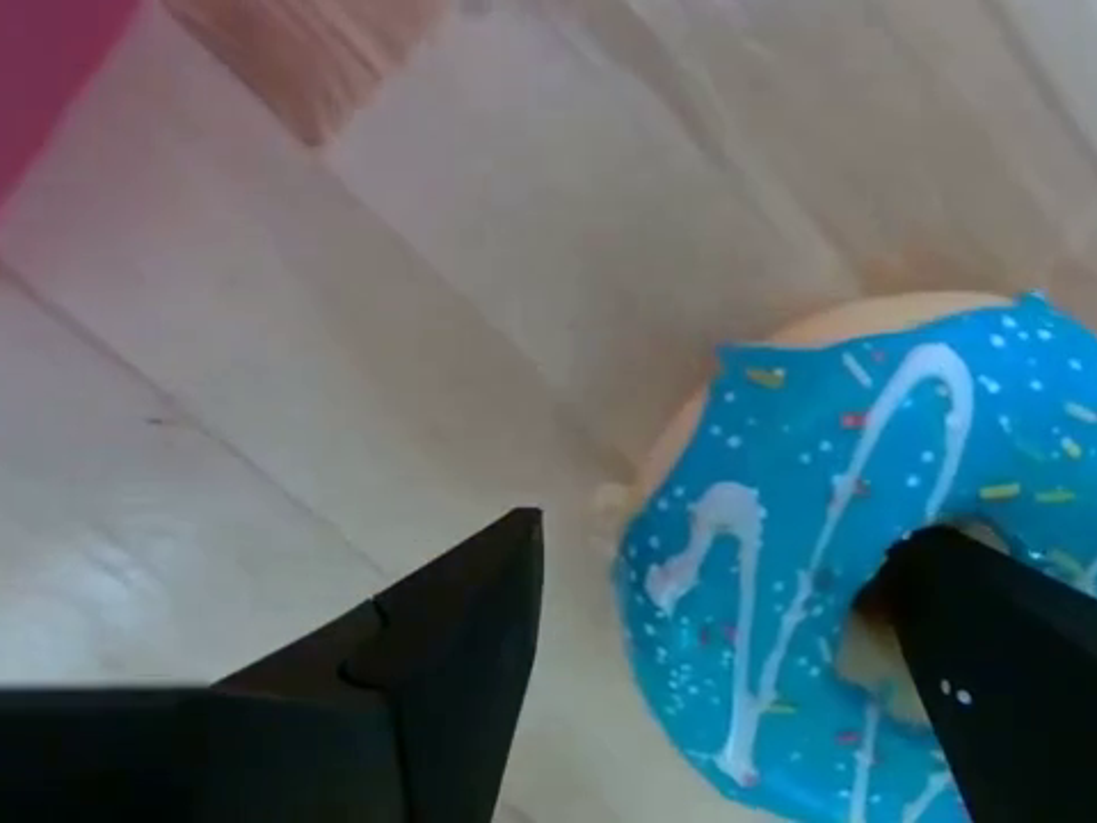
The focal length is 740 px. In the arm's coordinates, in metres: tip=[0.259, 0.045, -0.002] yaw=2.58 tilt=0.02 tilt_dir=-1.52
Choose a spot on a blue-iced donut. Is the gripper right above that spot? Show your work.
Blue-iced donut: at (999, 421)
Spot straight below the gripper: (721, 545)
Offset right in the image ≈ 0.030 m
Offset up in the image ≈ 0.025 m
Image right, in the arm's axes = (cos(yaw), sin(yaw)) = (cos(2.58), sin(2.58)) = (-0.846, 0.533)
Image up, in the arm's axes = (-sin(yaw), cos(yaw)) = (-0.533, -0.846)
Move = offset right × image right + offset up × image up = 0.030 × (-0.846, 0.533) + 0.025 × (-0.533, -0.846) = (-0.039, -0.005) m
New position = tip + move = (0.259, 0.045) + (-0.039, -0.005) = (0.220, 0.040) m
Distance to move = √((-0.039)² + (-0.005)²) = 0.039 m
Lined up (within 0.02 m)? 0.039 ≥ 0.02, so no
